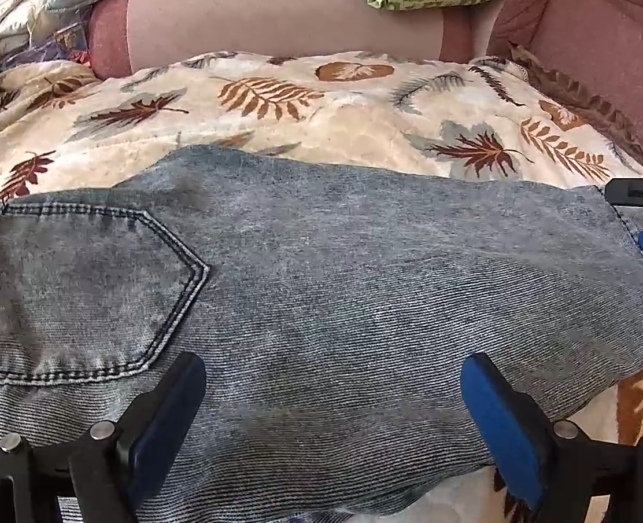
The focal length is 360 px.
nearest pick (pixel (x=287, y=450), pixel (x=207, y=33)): Pixel (x=287, y=450)
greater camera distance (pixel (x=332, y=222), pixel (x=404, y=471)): Pixel (x=332, y=222)
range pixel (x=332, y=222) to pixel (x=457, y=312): 3.4 inches
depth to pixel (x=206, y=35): 19.8 inches
